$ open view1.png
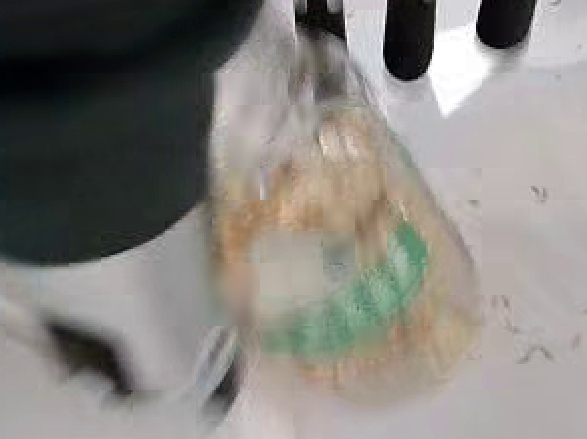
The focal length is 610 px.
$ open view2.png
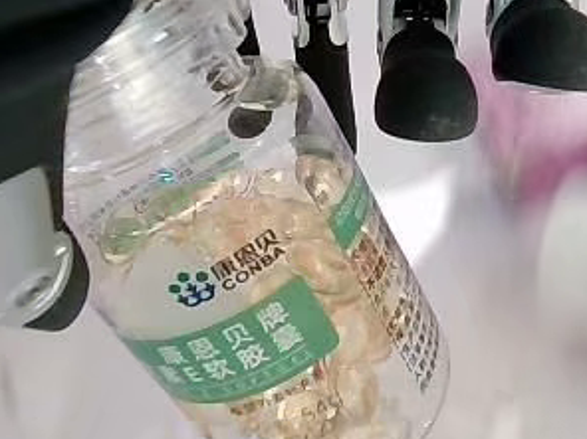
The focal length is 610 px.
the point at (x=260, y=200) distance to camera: 3.3 inches.
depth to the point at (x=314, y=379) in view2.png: 3.7 inches.
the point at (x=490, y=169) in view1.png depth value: 6.3 inches.
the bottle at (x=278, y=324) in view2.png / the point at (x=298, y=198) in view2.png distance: 0.7 inches.
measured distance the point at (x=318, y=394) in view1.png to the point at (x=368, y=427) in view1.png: 0.6 inches.
